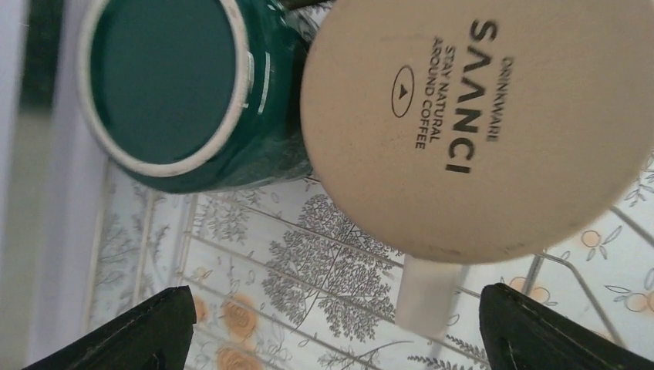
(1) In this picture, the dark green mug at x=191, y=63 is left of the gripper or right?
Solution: left
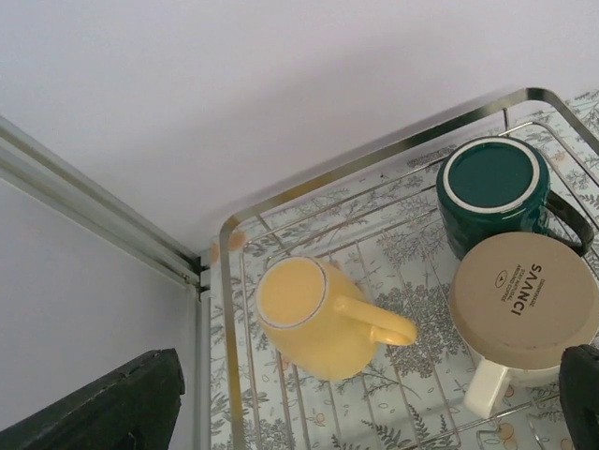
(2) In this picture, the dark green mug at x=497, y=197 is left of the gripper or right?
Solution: right
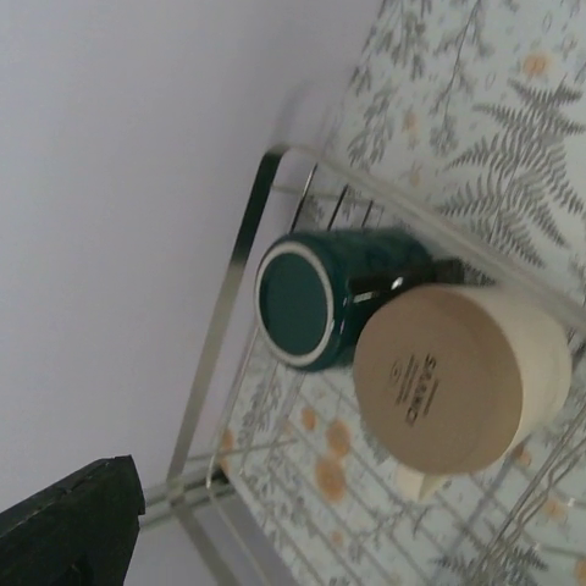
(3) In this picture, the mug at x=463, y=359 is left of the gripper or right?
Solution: right
